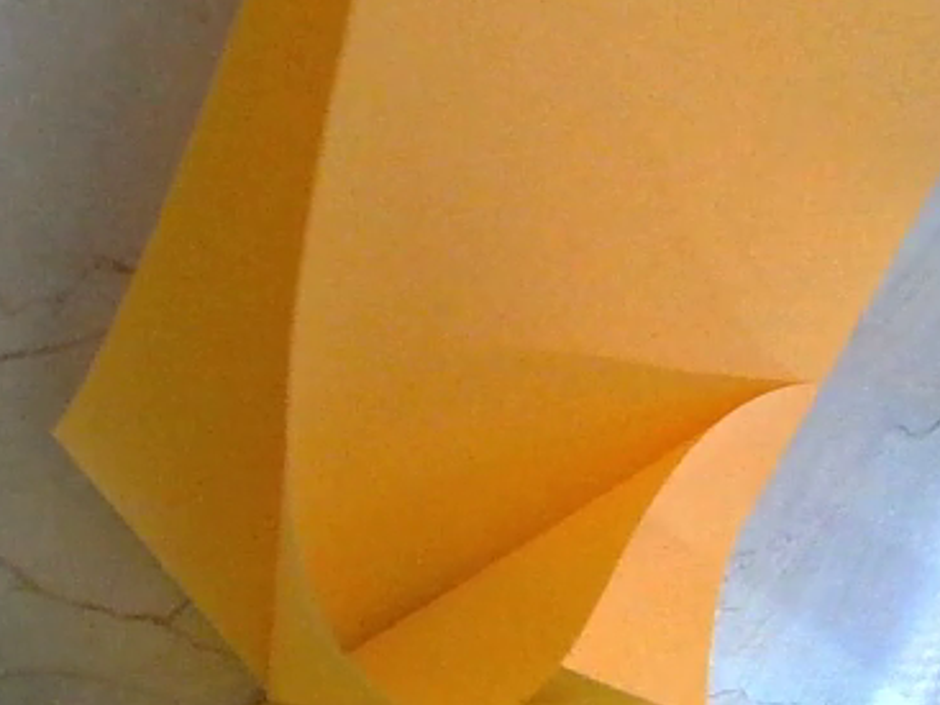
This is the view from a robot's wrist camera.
How much left-right adjustment before the fingers are lined up with the paper near (654,160)? Measure in centimeters.
Answer: Right 1.7 cm
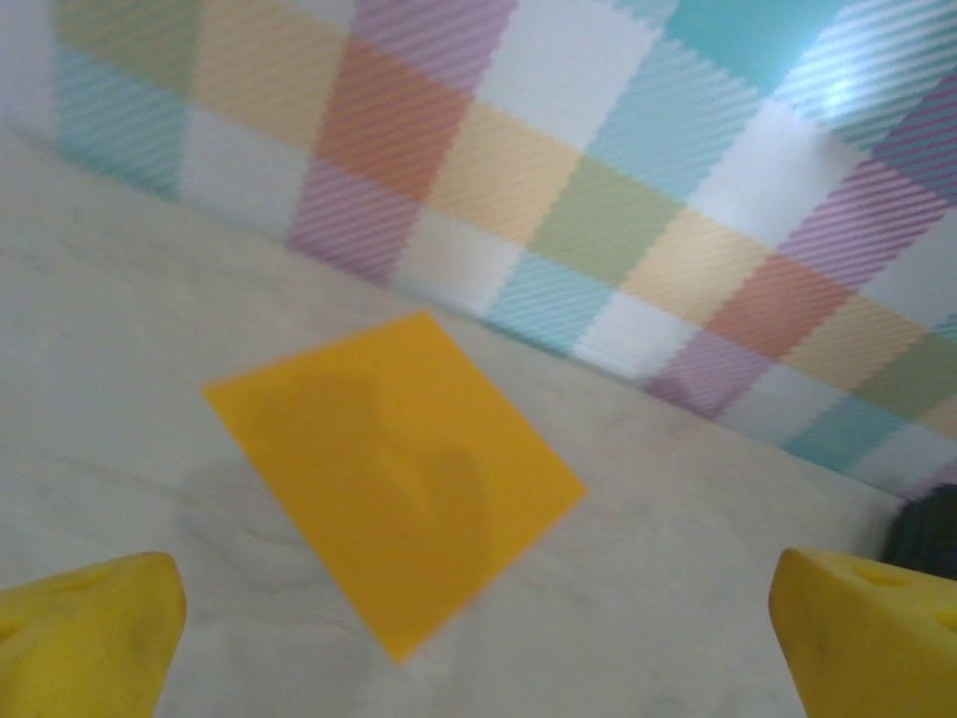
How much left-right adjustment before the fingers are lined up with the sheet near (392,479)? Measure in centimeters.
Answer: Left 4.9 cm
